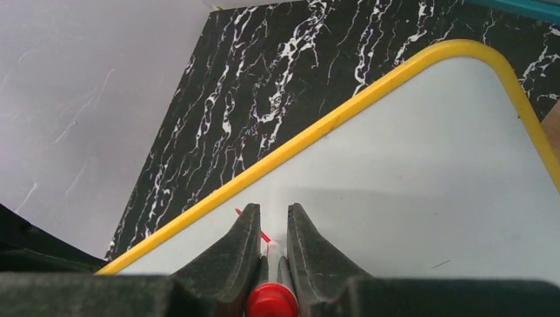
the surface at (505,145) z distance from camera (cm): 16.6
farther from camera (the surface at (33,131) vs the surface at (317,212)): surface at (33,131)
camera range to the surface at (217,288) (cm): 7.0
